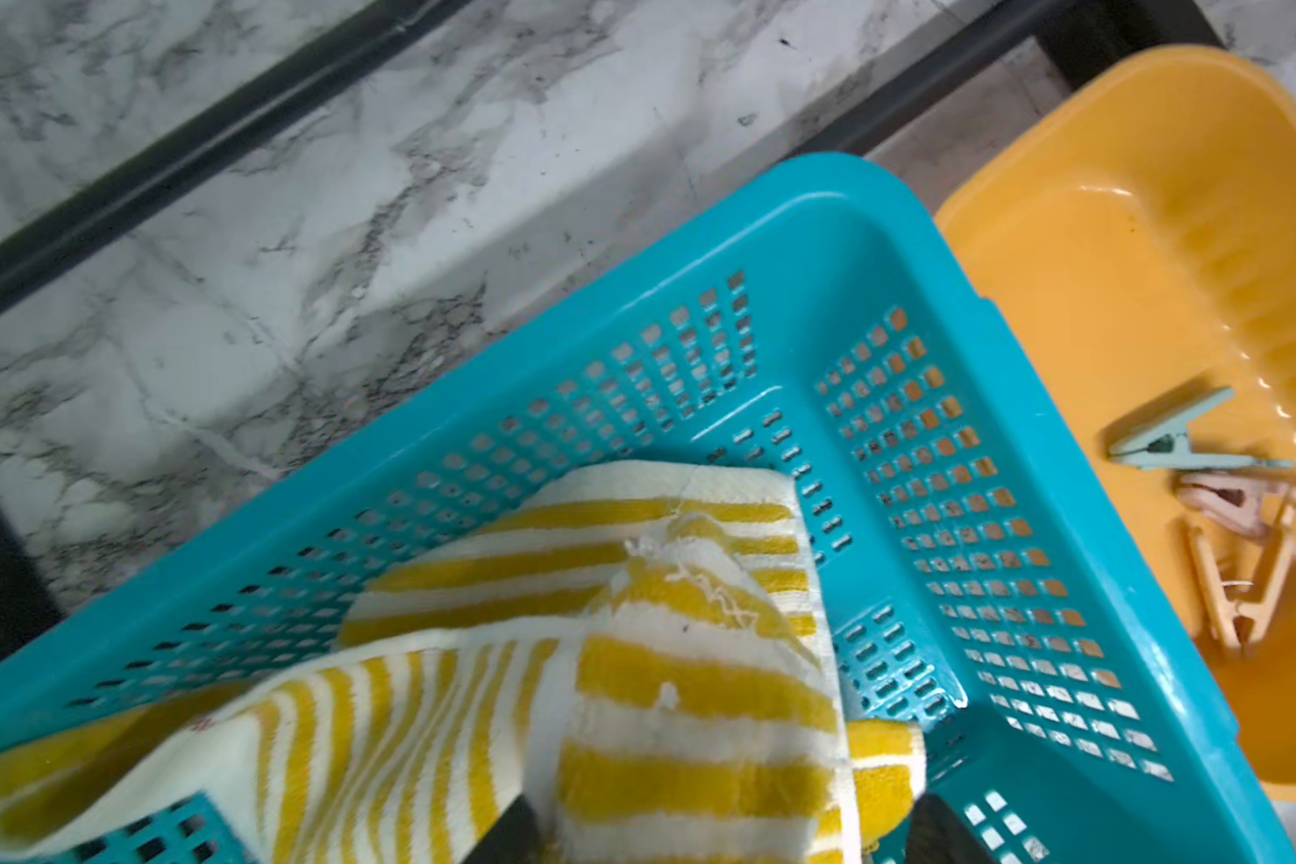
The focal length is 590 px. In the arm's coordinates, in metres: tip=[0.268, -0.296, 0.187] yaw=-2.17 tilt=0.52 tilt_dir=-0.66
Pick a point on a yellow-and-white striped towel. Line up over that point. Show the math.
Yellow-and-white striped towel: pixel (514, 623)
Spot straight below the gripper: (705, 627)
Error right in the image ≈ -0.060 m
Error up in the image ≈ 0.016 m
Image right, in the arm's axes = (cos(yaw), sin(yaw)) = (cos(-2.17), sin(-2.17)) = (-0.564, -0.826)
Image up, in the arm's axes = (-sin(yaw), cos(yaw)) = (0.826, -0.564)
Move = error right × image right + error up × image up = -0.060 × (-0.564, -0.826) + 0.016 × (0.826, -0.564) = (0.047, 0.041) m
Target = tip + move = (0.268, -0.296) + (0.047, 0.041) = (0.315, -0.255) m
Distance to move = √(0.047² + 0.041²) = 0.062 m
Already lined up (within 0.02 m)? 0.062 ≥ 0.02, so no
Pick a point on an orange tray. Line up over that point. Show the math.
Orange tray: pixel (1180, 250)
Spot straight below the gripper: (705, 627)
Error right in the image ≈ 0.213 m
Error up in the image ≈ 0.156 m
Image right, in the arm's axes = (cos(yaw), sin(yaw)) = (cos(-2.17), sin(-2.17)) = (-0.564, -0.826)
Image up, in the arm's axes = (-sin(yaw), cos(yaw)) = (0.826, -0.564)
Move = error right × image right + error up × image up = 0.213 × (-0.564, -0.826) + 0.156 × (0.826, -0.564) = (0.009, -0.264) m
Target = tip + move = (0.268, -0.296) + (0.009, -0.264) = (0.277, -0.560) m
Distance to move = √(0.009² + (-0.264)²) = 0.264 m
Already lined up (within 0.02 m)? 0.264 ≥ 0.02, so no
